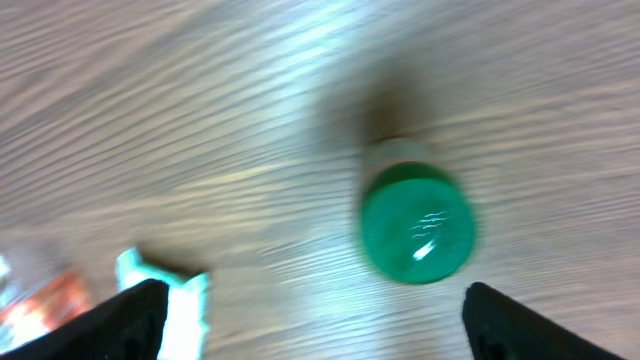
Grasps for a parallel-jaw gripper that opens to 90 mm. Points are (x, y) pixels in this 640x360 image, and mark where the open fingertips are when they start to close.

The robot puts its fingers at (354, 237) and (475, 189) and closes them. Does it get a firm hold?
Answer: Yes

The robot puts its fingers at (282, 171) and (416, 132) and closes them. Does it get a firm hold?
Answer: No

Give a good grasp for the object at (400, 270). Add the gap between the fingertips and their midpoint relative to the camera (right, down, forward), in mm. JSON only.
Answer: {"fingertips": [[345, 224], [479, 190]], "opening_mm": 82, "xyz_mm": [56, 18, 198]}

